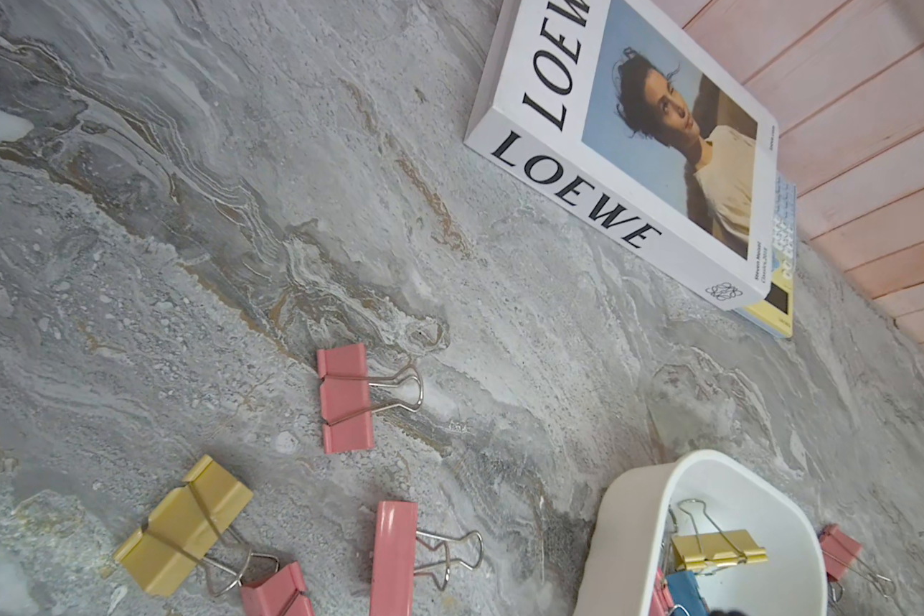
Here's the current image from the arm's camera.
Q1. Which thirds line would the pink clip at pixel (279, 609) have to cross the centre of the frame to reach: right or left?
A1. Right.

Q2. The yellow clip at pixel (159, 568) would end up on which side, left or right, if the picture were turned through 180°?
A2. Right.

